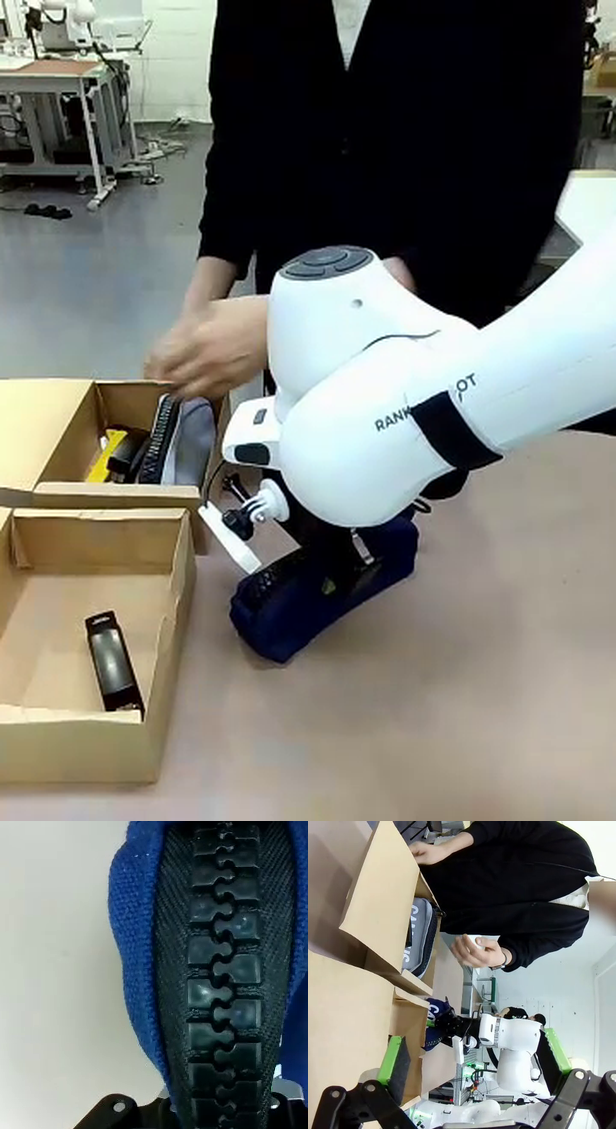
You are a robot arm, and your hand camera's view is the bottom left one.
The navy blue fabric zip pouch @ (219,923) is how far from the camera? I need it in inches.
2.4 in

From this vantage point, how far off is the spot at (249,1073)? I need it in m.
0.065 m

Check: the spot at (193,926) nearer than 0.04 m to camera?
no

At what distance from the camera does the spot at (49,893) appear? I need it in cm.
15.6 cm

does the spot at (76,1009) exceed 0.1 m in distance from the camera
yes

